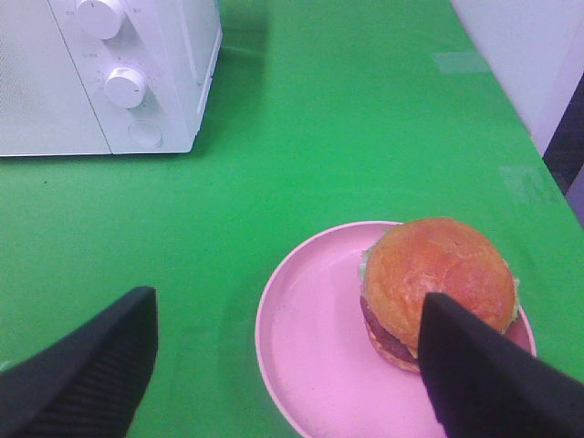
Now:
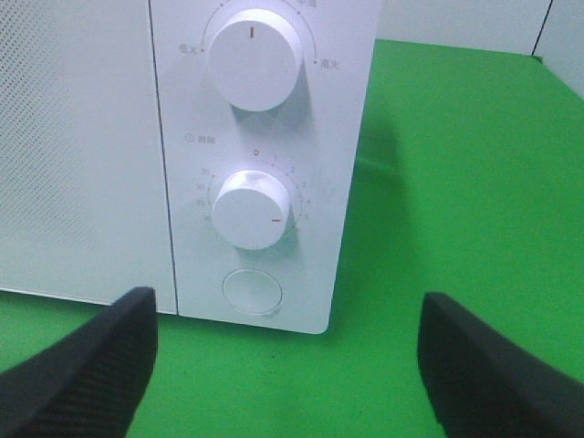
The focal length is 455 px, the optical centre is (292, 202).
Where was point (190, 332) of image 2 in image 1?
[122, 162]
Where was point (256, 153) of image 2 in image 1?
[120, 59]
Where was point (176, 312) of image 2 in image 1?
[110, 152]
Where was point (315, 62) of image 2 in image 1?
[130, 10]
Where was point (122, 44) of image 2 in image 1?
[39, 14]
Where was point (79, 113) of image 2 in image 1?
[28, 50]
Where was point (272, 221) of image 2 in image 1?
[134, 91]
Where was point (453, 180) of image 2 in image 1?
[302, 53]
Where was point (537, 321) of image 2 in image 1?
[320, 133]
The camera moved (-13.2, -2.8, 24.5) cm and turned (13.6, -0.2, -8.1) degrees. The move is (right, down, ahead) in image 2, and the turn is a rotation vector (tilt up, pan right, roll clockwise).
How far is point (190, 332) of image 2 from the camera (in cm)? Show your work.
In image 1: (122, 162)
Lens distortion: small
Corrected for the turn = (122, 162) rotated by (-13.6, 0.2, 8.1) degrees = (123, 247)
Shift in y = 247 − 332 = -85 px
Pixels from centre = 247 − 202 = 45 px
Depth = (focal length × move down − pixels from centre × move ahead) / shift = (455 × (-2.8) − 45 × 24.5) / (-85) = (-1274 − 1102.5) / (-85) = -2376.5 / (-85) = 28.0 cm
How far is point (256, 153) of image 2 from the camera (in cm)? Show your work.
In image 1: (120, 59)
Lens distortion: small
Corrected for the turn = (120, 59) rotated by (-13.6, 0.2, 8.1) degrees = (144, 150)
Shift in x = 144 − 256 = -112 px
Pixels from centre = 144 − 292 = -148 px
Depth = (focal length × move right − pixels from centre × move ahead) / shift = (455 × (-13.2) − (-148) × 24.5) / (-112) = (-6006 − (-3626)) / (-112) = -2380 / (-112) = 21.2 cm
